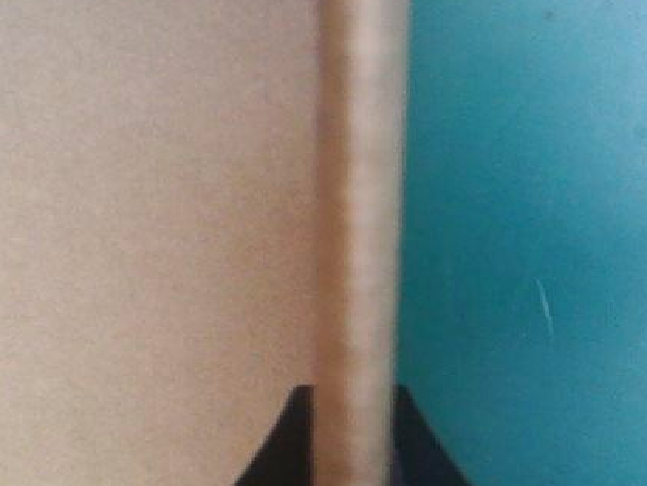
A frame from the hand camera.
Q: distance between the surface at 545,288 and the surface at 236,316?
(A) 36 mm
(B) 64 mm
(B) 64 mm
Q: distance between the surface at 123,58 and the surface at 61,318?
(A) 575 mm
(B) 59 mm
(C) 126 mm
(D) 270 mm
(B) 59 mm
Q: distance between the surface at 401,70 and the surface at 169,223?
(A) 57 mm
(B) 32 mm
(A) 57 mm
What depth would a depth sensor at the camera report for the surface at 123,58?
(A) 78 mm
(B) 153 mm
(B) 153 mm
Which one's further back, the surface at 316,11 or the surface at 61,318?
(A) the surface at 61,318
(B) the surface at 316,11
(A) the surface at 61,318
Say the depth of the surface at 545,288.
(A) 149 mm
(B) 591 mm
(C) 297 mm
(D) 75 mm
(A) 149 mm
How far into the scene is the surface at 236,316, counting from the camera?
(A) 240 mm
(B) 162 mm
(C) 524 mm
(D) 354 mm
(B) 162 mm
